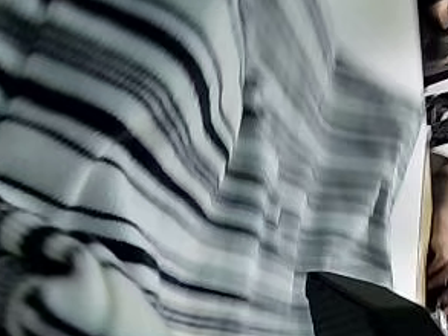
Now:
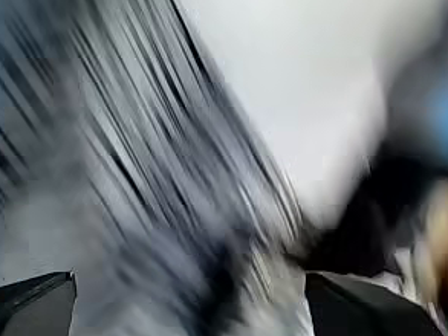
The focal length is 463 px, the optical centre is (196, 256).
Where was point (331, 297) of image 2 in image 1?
on the gripper
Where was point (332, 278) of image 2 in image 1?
on the gripper
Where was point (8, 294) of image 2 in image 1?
on the gripper
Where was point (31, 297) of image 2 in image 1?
on the gripper
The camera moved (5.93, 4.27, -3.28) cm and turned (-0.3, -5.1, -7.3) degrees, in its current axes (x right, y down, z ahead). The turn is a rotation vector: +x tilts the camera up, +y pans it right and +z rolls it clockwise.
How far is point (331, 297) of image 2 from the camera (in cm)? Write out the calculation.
Match in image 1: it moves with the camera, so can't triangulate
Depth by eye ≈ 8.8 cm
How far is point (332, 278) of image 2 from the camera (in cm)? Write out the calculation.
Match in image 1: it moves with the camera, so can't triangulate
Depth by eye ≈ 9.2 cm
